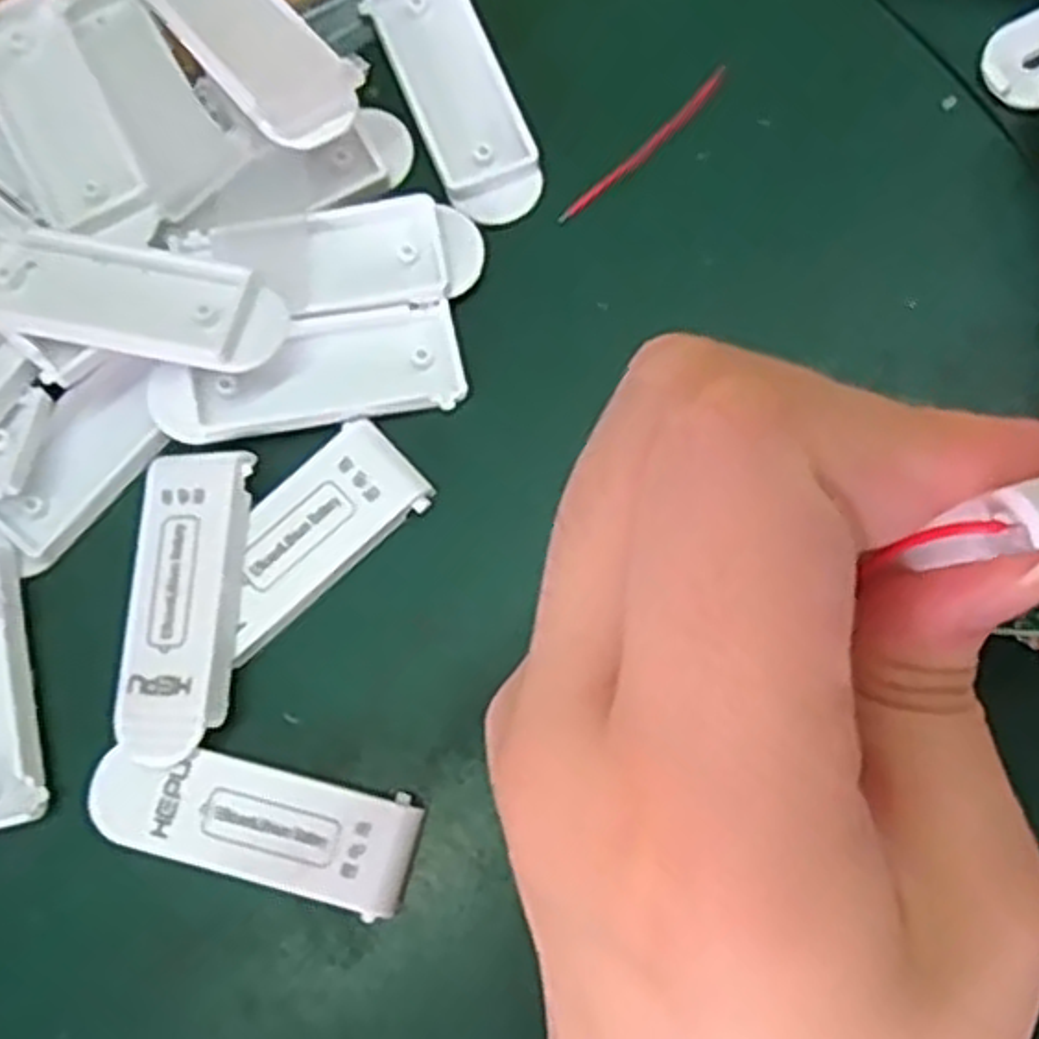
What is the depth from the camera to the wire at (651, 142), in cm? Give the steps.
Edge pixels: (563, 223), (726, 73)
True size across the line of sight ≈ 4.5 cm
Size in pixels = √((726 - 563)² + (223 - 73)²) = 222 px
Focal length ≈ 1070 px
Depth = focal length · true size / size in pixels = 1070 · 4.5 / 222 = 21.7 cm
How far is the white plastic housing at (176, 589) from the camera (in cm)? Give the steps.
Edge pixels: (200, 454), (162, 768)
True size across the line of sight ≈ 5.8 cm
Size in pixels = √((200 - 162)² + (768 - 454)²) = 316 px
Depth = focal length · true size / size in pixels = 1070 · 5.8 / 316 = 19.6 cm
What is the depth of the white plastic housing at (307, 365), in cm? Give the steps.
Edge pixels: (146, 398), (460, 353)
True size across the line of sight ≈ 6.0 cm
Size in pixels = √((460 - 146)² + (398 - 353)²) = 317 px
Depth = focal length · true size / size in pixels = 1070 · 6.0 / 317 = 20.3 cm
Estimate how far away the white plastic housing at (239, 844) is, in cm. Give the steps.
Edge pixels: (93, 774), (409, 867)
True size across the line of sight ≈ 5.8 cm
Size in pixels = √((409 - 93)² + (867 - 774)²) = 329 px
Depth = focal length · true size / size in pixels = 1070 · 5.8 / 329 = 18.9 cm
